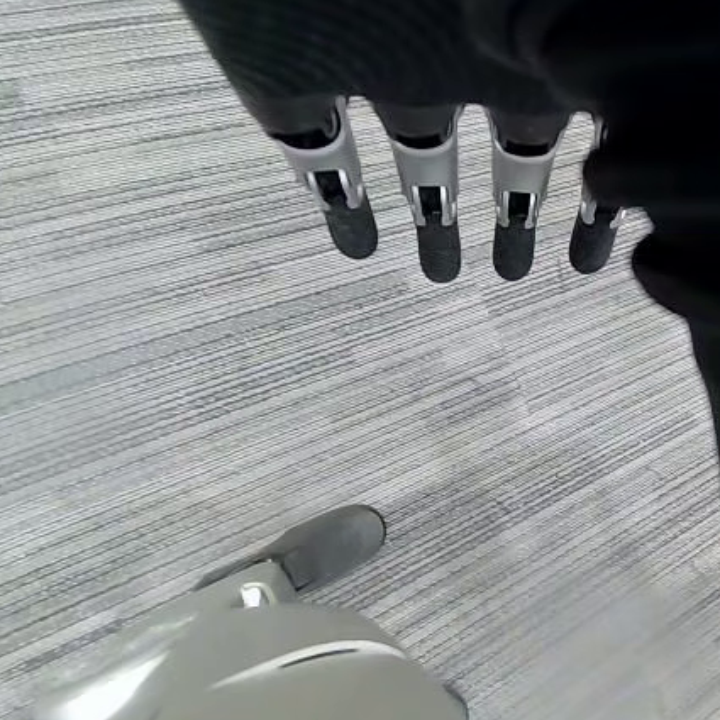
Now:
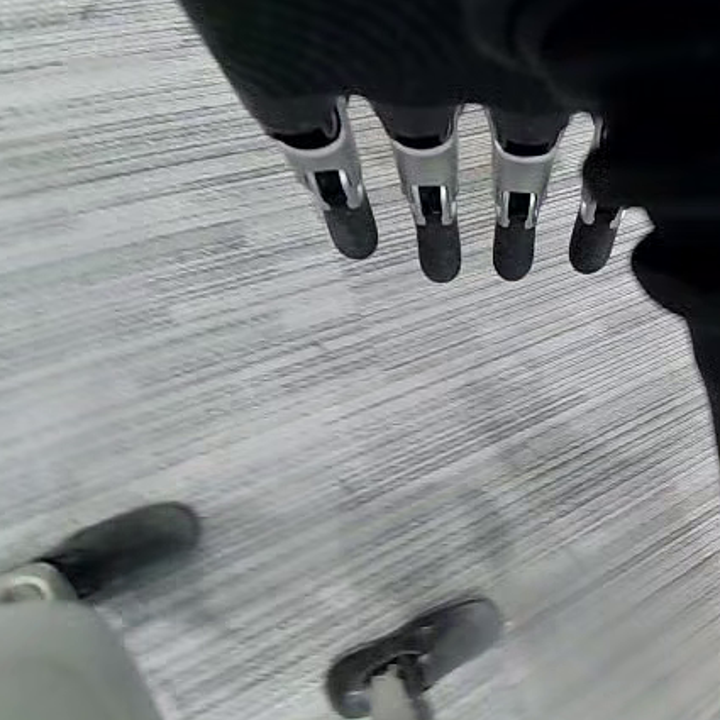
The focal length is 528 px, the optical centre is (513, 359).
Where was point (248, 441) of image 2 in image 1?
[420, 466]
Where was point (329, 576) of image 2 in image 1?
[493, 590]
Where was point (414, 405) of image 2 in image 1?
[554, 432]
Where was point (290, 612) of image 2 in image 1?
[462, 623]
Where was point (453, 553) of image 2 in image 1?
[594, 567]
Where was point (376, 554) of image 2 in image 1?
[531, 569]
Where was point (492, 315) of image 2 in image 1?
[612, 350]
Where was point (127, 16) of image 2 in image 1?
hidden
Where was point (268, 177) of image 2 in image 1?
hidden
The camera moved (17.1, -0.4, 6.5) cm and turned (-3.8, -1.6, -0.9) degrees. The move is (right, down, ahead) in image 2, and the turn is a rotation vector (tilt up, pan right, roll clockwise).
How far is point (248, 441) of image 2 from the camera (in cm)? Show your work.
In image 1: (420, 466)
Lens distortion: small
With the camera's turn undone = (420, 466) rotated by (3.8, 1.6, 0.9) degrees = (435, 428)
Parallax in x = 435 - 248 = 187 px
Pixels from centre = 435 - 513 = -78 px
Depth = (focal length · move right - pixels from centre · move ahead) / parallax = (528 · 17.1 - (-78) · 6.5) / 187 = (9028.8 - (-507)) / 187 = 9535.8 / 187 = 51.0 cm
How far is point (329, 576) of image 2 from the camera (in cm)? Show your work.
In image 1: (493, 590)
Lens distortion: small
With the camera's turn undone = (493, 590) rotated by (3.8, 1.6, 0.9) degrees = (505, 549)
Parallax in x = 505 - 329 = 176 px
Pixels from centre = 505 - 513 = -8 px
Depth = (focal length · move right - pixels from centre · move ahead) / parallax = (528 · 17.1 - (-8) · 6.5) / 176 = (9028.8 - (-52)) / 176 = 9080.8 / 176 = 51.6 cm
